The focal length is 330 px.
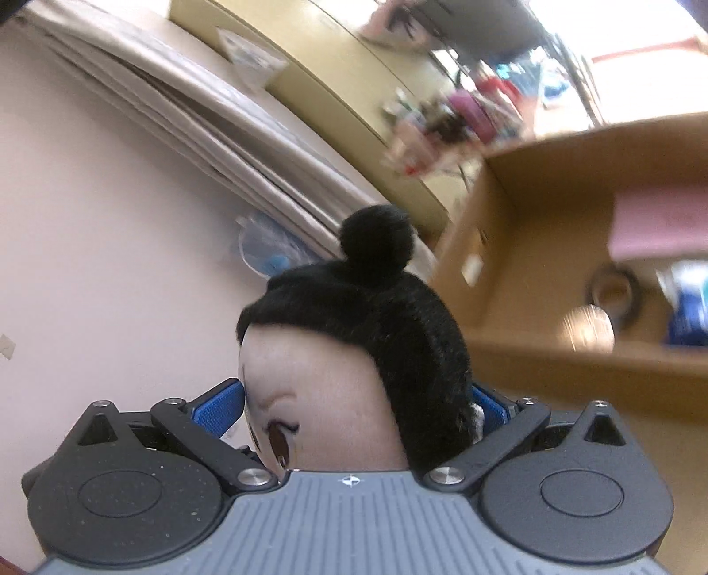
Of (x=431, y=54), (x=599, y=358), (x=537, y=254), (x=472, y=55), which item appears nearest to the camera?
(x=599, y=358)

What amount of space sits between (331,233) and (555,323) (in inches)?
36.68

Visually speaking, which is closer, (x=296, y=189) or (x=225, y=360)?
(x=296, y=189)

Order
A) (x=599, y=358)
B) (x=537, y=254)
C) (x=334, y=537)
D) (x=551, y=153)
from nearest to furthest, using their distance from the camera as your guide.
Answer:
(x=334, y=537) → (x=599, y=358) → (x=551, y=153) → (x=537, y=254)

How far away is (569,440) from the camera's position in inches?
2.47

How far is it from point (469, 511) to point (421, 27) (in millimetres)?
1445

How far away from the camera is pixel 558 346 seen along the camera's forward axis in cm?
20.2

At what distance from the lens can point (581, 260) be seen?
328 mm

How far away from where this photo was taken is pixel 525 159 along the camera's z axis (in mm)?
362

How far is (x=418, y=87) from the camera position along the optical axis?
121.3 centimetres

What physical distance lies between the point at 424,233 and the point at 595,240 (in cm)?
126.7

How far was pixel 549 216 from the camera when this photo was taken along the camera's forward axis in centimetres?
40.1

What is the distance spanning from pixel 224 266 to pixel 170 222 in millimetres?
291

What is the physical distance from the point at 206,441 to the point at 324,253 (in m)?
1.17

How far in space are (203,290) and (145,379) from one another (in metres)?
0.45

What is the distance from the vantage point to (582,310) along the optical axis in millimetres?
296

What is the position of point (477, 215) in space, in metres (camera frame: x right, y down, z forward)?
(0.164, -0.111, 0.402)

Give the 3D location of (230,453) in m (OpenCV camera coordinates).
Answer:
(-0.028, 0.035, 0.065)

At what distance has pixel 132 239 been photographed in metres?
1.04

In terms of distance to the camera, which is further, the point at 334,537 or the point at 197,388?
the point at 197,388

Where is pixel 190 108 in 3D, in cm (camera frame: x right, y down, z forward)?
(-53.0, -62.1, 82.9)

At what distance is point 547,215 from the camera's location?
404mm

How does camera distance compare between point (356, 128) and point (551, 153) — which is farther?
point (356, 128)
